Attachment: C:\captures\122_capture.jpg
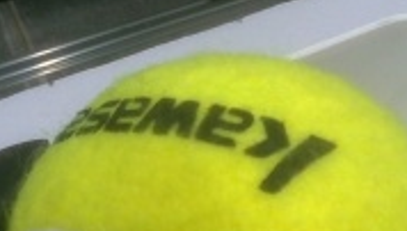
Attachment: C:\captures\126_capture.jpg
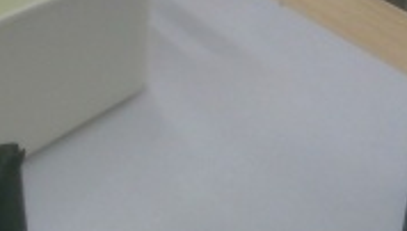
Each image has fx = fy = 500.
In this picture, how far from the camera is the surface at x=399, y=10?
About 17.4in.
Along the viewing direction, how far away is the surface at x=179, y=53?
About 13.6in.
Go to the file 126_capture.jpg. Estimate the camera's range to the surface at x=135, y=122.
About 11.8in.
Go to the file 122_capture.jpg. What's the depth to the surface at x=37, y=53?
About 47.2in.
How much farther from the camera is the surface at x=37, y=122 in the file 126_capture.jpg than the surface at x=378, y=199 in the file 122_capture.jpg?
8.0in.
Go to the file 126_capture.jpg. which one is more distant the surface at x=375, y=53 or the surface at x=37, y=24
The surface at x=375, y=53.
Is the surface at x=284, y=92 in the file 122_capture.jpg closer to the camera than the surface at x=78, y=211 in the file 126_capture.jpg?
Yes.
